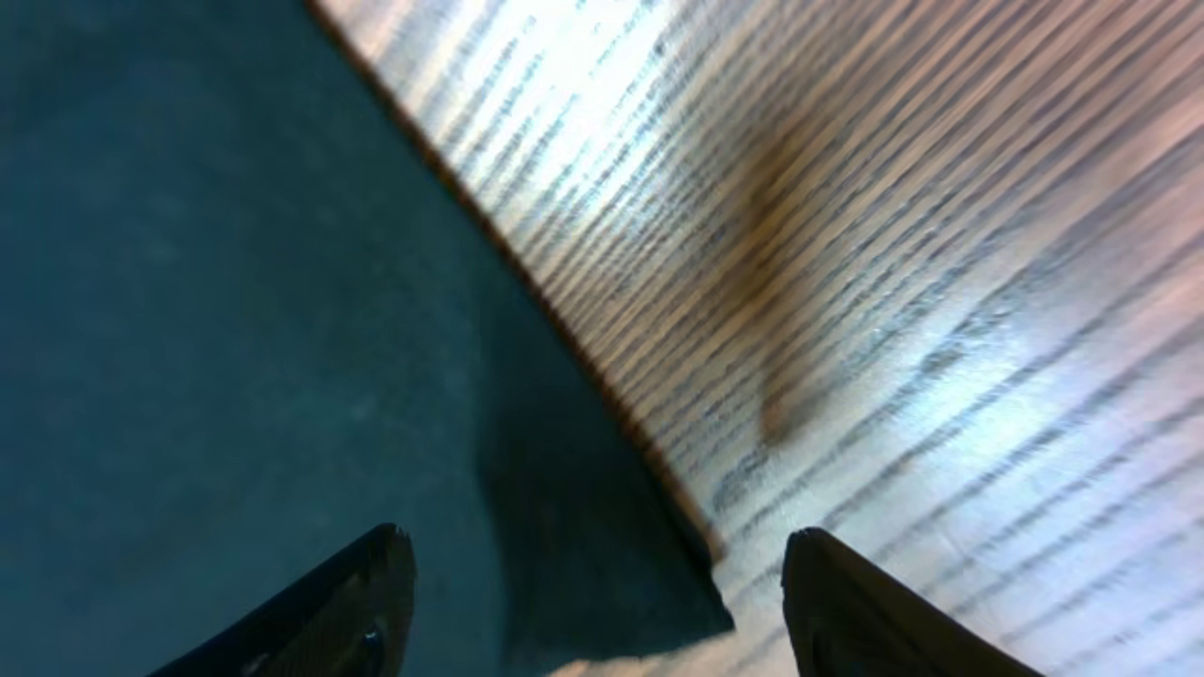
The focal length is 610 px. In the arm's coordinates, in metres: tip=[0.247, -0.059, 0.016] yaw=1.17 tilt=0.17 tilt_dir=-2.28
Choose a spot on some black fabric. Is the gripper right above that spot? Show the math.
Black fabric: at (294, 378)
Spot straight below the gripper: (617, 468)
Gap right in the picture ≈ -0.067 m
Gap up in the picture ≈ 0.013 m
Picture right, in the arm's axes = (cos(yaw), sin(yaw)) = (cos(1.17), sin(1.17)) = (0.390, 0.921)
Picture up, in the arm's axes = (-sin(yaw), cos(yaw)) = (-0.921, 0.390)
Move = gap right * picture right + gap up * picture up = -0.067 * (0.390, 0.921) + 0.013 * (-0.921, 0.390) = (-0.038, -0.057) m
New position = tip + move = (0.247, -0.059) + (-0.038, -0.057) = (0.209, -0.116) m
Length of the move = sqrt((-0.038)^2 + (-0.057)^2) = 0.069 m
Lined up (within 0.02 m)? 0.069 >= 0.02, so no
